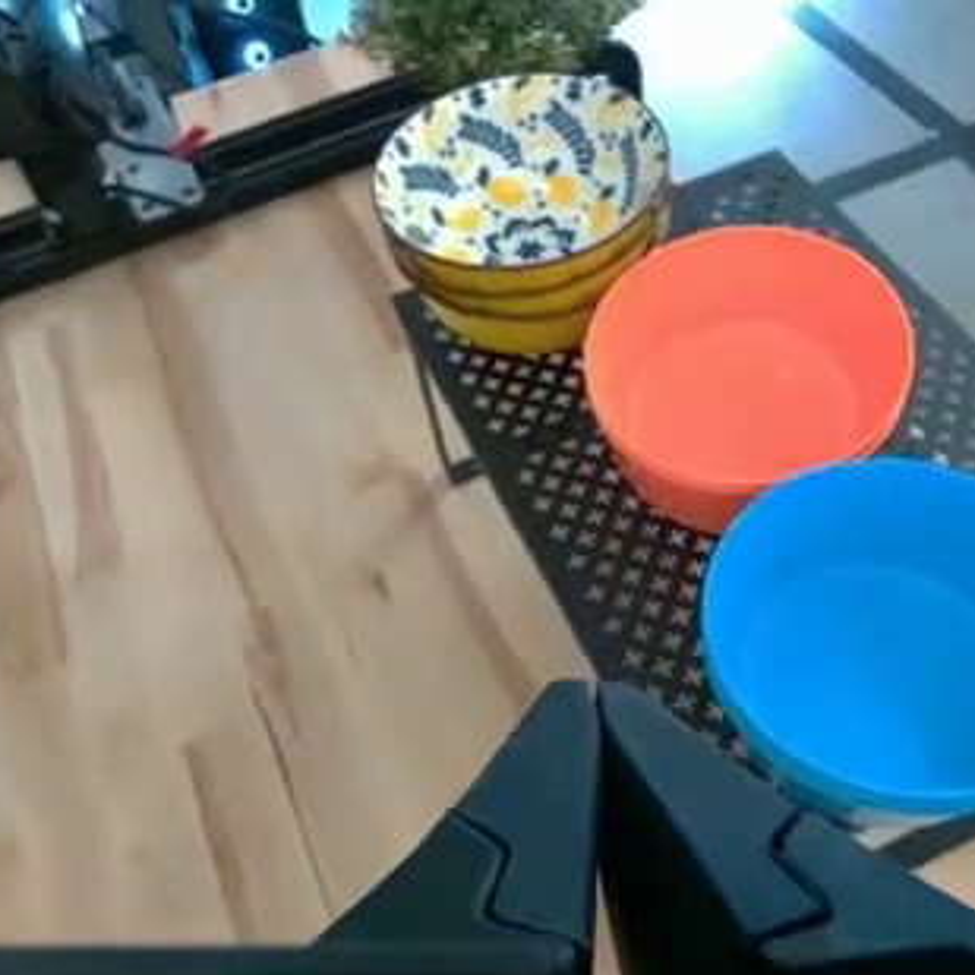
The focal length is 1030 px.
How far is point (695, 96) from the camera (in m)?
2.27
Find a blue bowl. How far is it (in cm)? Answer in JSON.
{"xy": [910, 629], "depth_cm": 34.9}
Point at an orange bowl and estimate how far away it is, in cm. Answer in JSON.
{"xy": [749, 345], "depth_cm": 42.5}
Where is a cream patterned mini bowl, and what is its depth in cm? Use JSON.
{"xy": [525, 162], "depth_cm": 46.1}
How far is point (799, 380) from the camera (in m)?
0.41
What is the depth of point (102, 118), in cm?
69.0
